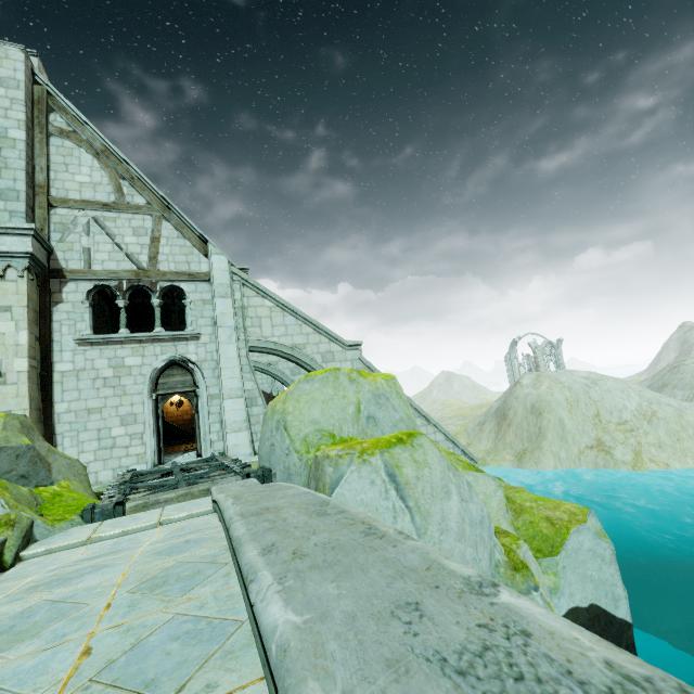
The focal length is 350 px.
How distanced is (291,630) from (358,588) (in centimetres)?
27

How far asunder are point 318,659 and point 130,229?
13680mm

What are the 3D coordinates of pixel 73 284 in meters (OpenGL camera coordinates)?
(-8.41, 1.91, -10.66)

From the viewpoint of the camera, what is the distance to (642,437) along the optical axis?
30000 millimetres

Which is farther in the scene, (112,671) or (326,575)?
(112,671)

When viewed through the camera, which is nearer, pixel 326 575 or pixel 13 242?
pixel 326 575

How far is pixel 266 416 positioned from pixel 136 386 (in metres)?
5.60

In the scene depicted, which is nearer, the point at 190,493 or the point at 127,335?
the point at 190,493

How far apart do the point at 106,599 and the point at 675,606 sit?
3144cm

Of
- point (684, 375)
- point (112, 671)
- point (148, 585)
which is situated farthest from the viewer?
point (684, 375)

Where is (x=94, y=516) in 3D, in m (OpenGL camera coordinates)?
(-4.02, -2.71, -5.54)

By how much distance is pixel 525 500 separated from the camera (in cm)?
1213

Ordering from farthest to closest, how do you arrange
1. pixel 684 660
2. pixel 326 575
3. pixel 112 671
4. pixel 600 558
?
pixel 684 660 > pixel 600 558 > pixel 112 671 > pixel 326 575

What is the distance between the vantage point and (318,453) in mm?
5758

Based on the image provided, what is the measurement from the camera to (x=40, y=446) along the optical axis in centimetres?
658

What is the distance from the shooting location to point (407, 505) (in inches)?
198

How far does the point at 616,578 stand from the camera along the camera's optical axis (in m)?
10.5

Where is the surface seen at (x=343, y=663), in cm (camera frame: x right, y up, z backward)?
(-1, -79, -87)

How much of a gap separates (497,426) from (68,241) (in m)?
39.2

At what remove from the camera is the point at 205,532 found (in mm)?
3658

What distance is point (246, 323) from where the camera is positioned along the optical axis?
1241 centimetres

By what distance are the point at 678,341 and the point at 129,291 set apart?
320 feet

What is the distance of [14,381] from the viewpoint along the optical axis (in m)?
8.96
